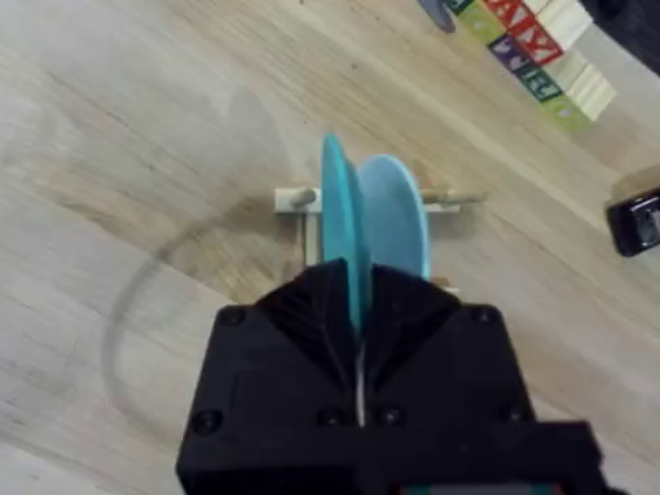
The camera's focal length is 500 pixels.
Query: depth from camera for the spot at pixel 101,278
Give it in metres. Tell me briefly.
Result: 0.314 m from the camera.
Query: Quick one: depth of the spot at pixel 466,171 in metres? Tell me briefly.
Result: About 0.359 m.
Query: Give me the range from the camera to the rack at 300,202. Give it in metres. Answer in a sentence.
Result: That's 0.318 m.
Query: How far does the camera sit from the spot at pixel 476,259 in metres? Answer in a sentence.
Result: I'd estimate 0.362 m.
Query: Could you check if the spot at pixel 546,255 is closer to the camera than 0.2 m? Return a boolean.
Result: false
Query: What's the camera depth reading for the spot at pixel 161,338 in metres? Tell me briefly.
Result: 0.322 m from the camera.
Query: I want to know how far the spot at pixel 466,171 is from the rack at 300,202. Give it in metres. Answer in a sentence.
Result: It's about 0.127 m.
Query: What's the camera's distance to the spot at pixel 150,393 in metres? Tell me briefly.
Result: Looks like 0.322 m.
